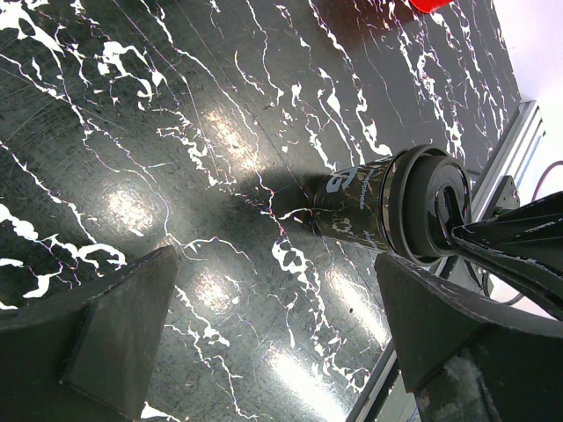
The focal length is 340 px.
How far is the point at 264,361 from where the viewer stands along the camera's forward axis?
0.295m

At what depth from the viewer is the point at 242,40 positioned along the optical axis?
27.9 centimetres

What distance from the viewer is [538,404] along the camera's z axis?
0.203 feet

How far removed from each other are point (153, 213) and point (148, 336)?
0.449 ft

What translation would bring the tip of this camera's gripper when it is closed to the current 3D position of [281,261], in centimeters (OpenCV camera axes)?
(0.1, 2.3, 15.7)

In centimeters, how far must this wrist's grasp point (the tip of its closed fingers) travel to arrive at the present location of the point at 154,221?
12.6

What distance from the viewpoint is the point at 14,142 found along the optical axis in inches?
7.58

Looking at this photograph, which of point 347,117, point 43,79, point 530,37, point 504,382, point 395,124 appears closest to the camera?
point 504,382

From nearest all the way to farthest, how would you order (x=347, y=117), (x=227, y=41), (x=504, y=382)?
(x=504, y=382), (x=227, y=41), (x=347, y=117)

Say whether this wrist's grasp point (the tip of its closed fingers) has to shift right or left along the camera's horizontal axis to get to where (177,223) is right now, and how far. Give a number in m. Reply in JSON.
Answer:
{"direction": "left", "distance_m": 0.075}

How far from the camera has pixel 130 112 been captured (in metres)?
0.229

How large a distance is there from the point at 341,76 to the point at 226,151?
158 millimetres

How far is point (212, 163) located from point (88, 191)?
0.088m

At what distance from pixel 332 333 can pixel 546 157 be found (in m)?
0.670

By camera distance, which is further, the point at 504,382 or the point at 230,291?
the point at 230,291

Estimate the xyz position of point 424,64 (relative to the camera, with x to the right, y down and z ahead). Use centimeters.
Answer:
(18.2, -19.2, 43.7)

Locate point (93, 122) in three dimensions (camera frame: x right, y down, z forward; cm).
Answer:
(-12.0, -5.8, 21.6)

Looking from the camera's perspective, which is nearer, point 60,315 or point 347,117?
point 60,315

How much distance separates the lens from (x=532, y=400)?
0.206ft

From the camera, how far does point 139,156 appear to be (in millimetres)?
233

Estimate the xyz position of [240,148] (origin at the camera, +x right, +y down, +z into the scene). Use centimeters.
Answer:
(-3.4, -5.4, 27.9)

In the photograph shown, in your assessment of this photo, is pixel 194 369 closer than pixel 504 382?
No

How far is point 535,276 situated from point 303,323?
192mm

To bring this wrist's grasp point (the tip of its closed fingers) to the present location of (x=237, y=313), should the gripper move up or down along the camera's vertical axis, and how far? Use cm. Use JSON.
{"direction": "down", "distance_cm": 6.2}

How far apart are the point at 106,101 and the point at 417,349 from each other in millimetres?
225

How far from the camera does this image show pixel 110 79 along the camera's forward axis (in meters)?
0.221

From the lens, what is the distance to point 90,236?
0.707ft
